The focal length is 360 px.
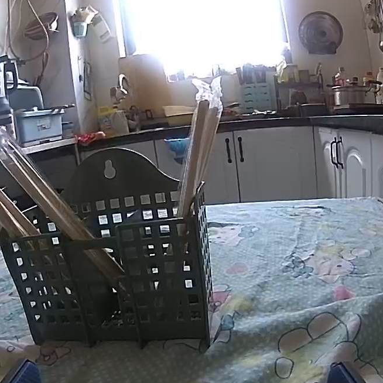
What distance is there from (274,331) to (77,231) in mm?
178

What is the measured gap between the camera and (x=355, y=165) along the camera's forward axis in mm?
1151

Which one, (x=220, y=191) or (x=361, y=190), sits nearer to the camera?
(x=361, y=190)

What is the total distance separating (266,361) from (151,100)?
2.290 metres

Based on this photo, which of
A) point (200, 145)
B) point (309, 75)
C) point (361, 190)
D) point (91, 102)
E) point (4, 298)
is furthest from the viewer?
point (91, 102)

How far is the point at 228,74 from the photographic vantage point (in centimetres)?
235.9

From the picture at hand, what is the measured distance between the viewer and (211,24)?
2.351 metres

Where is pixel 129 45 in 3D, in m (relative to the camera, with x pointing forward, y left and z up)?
(2.452, 0.437, 1.082)

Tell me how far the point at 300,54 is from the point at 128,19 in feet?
4.029

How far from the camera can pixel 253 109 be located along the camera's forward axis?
2.294 meters

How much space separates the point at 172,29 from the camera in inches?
94.38

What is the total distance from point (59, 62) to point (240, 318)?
2.237m

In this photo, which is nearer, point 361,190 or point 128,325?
point 128,325

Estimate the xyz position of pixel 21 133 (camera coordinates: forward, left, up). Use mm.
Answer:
(1517, 769, 297)

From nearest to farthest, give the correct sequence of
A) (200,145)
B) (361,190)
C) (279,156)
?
(200,145) → (361,190) → (279,156)

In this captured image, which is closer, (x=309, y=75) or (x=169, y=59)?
(x=309, y=75)

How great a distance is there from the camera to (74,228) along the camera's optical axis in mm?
276

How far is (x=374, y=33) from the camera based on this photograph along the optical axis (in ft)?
6.358

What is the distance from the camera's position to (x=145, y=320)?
0.287 meters

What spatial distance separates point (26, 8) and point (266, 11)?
1.556m

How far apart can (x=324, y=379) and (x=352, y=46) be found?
2.423 m

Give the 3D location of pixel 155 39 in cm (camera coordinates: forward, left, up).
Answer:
(242.4, 24.6, 110.6)

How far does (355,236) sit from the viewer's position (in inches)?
18.78
